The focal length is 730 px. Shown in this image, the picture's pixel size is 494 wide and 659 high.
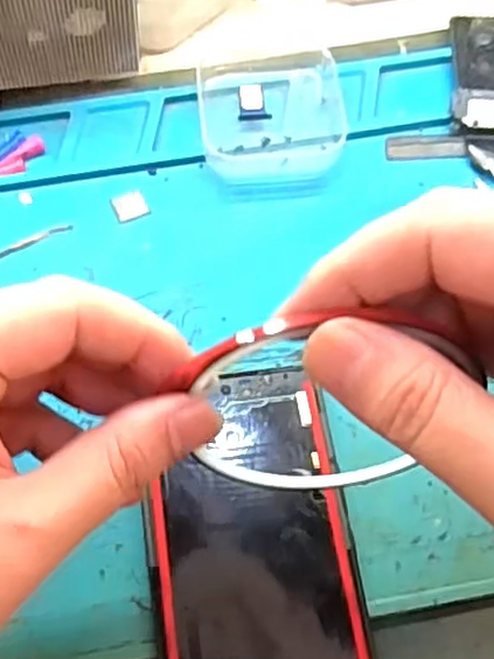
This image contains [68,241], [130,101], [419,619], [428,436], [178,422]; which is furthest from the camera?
[130,101]

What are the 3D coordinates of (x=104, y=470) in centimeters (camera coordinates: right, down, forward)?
(-3.5, 3.5, 17.4)

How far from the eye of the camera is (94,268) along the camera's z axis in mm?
314

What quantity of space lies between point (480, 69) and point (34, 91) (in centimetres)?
20.8

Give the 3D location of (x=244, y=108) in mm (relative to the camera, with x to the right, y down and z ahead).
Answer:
(-2, -99, 348)

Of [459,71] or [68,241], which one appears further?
[459,71]

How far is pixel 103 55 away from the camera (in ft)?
1.144

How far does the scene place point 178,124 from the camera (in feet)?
1.134

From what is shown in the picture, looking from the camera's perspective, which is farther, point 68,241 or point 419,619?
point 68,241

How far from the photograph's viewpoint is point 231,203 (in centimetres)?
33.2

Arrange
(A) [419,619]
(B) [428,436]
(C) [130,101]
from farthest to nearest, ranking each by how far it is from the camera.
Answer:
(C) [130,101], (A) [419,619], (B) [428,436]

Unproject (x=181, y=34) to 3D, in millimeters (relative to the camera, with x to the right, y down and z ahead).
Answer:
(-34, -144, 383)

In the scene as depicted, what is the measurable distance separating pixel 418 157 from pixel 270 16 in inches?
4.39

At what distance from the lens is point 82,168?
33.4 centimetres

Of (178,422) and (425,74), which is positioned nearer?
(178,422)

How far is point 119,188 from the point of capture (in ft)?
1.087

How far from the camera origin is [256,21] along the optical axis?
39.0 cm

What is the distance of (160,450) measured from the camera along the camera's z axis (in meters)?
0.184

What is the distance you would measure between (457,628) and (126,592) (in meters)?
0.120

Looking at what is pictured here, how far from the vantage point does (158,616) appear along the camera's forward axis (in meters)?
0.242

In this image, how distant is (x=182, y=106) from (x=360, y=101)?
0.269 feet

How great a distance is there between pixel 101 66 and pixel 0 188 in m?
0.077

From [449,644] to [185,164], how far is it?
0.229m
